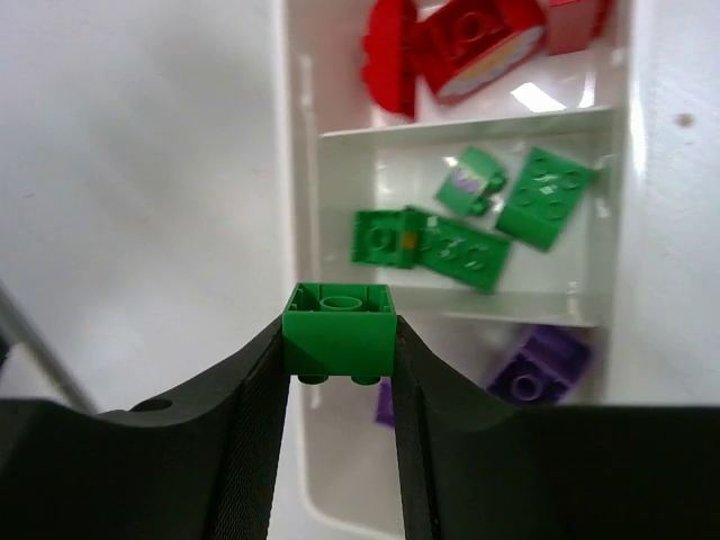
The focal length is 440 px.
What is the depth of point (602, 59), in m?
0.21
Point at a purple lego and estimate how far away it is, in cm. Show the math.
Position in the image: (548, 362)
Edge pixels: (517, 350), (565, 394)
Size in the image = √((565 − 517)² + (394 − 350)²) = 65 px
Actual size ≈ 3.1 cm
Depth = focal length × actual size ÷ size in the image = 440 × 3.1 ÷ 65 = 21.0 cm
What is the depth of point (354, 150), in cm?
24.6
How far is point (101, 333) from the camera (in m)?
0.42
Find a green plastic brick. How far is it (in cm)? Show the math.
Position in the image: (551, 185)
Edge pixels: (525, 241), (564, 159)
Size in the image = √((564 − 525)² + (241 − 159)²) = 91 px
Actual size ≈ 4.4 cm
Depth = focal length × actual size ÷ size in the image = 440 × 4.4 ÷ 91 = 21.3 cm
